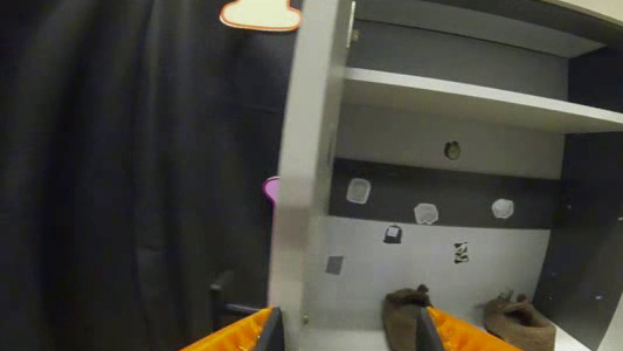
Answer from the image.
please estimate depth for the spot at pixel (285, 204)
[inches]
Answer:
roughly 5.8 in
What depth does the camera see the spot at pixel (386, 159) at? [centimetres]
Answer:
roughly 64.5 cm
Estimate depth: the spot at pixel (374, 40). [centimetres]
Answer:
roughly 61.3 cm
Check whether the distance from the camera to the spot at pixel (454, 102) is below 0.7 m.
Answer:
yes
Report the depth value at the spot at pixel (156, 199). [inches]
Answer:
roughly 30.7 in
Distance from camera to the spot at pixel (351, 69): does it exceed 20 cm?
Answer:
yes
